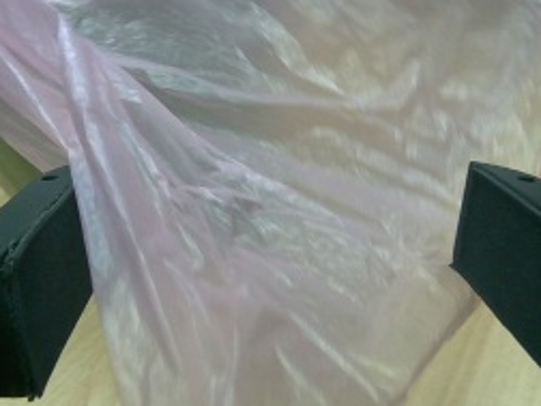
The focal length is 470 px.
I need the actual distance from the spot at pixel (9,157) to the spot at pixel (22,316), not the on-screen one. [inches] 7.2 inches
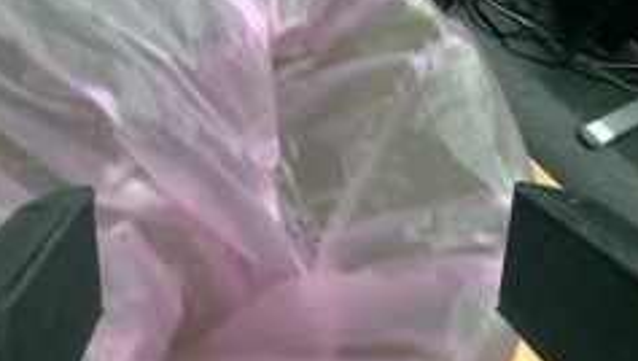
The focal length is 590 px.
I need the actual distance from the spot at pixel (149,224) to the spot at pixel (249,103), not the on-screen one. [inches] 2.1 inches
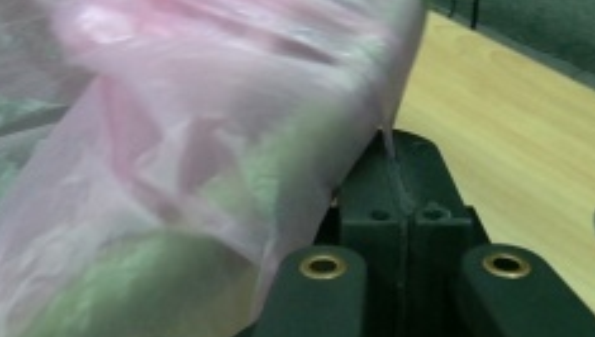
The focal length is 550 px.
I need the actual distance from the spot at pixel (583,41) to the spot at pixel (497,24), not the on-screen one. [inches] 8.8 inches
